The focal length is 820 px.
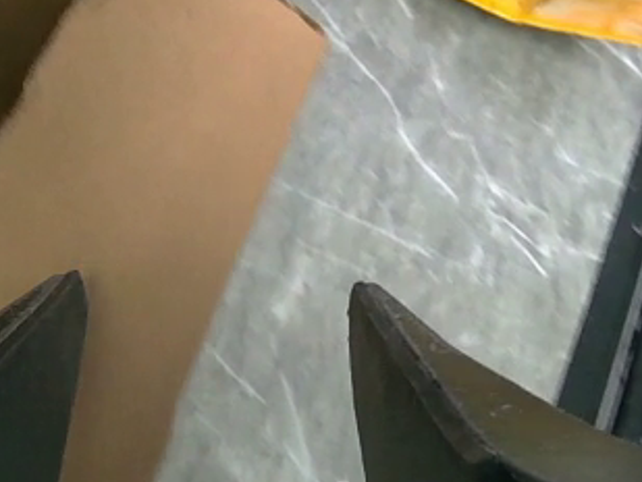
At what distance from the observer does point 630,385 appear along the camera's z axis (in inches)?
15.64

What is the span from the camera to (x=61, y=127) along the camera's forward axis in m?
0.150

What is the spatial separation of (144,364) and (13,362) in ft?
0.174

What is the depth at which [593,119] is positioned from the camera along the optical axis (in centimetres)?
44.6

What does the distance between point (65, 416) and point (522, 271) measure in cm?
30.2

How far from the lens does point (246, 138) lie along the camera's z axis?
0.177 metres

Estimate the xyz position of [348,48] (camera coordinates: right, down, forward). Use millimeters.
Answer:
(13, -99, 416)

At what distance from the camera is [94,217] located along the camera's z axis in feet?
0.499

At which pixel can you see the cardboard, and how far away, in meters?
(104,136), 0.155 meters

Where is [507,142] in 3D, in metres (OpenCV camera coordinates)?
(0.095, -0.051, 0.426)

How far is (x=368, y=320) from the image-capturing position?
133mm

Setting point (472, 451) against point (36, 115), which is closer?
point (472, 451)

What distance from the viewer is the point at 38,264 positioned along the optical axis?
0.145 metres

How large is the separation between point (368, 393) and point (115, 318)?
0.053 meters

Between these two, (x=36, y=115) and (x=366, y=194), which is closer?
(x=36, y=115)

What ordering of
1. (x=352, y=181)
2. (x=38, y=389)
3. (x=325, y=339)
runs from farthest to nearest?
(x=352, y=181)
(x=325, y=339)
(x=38, y=389)

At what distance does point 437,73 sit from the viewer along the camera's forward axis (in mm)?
427
